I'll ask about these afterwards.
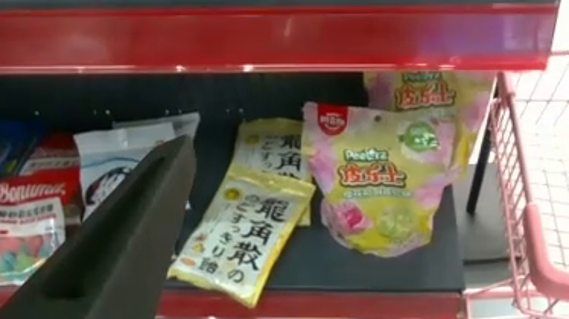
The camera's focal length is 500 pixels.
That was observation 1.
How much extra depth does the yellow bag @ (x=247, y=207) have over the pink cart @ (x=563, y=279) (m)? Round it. by 0.32 m
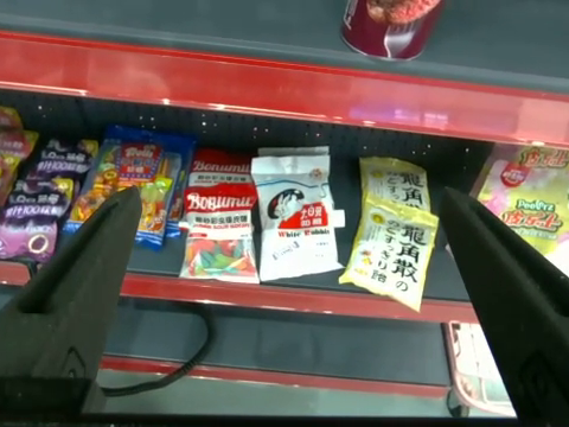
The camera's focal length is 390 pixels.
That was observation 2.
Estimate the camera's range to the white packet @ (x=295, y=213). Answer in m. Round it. The white packet @ (x=295, y=213) sits about 0.66 m away.
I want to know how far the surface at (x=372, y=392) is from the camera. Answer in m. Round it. Depth: 0.98 m.
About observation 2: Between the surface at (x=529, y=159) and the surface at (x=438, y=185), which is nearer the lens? Looks like the surface at (x=529, y=159).
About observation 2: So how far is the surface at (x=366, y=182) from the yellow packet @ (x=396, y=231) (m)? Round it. About 0.12 m.
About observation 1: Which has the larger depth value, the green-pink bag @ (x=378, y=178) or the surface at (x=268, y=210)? The surface at (x=268, y=210) is further away.
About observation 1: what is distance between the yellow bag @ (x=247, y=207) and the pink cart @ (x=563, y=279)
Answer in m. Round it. Approximately 0.42 m.
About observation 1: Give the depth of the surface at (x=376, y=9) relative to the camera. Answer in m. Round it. The camera is 0.30 m from the surface at (x=376, y=9).
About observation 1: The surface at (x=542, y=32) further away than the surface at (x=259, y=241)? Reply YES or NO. NO
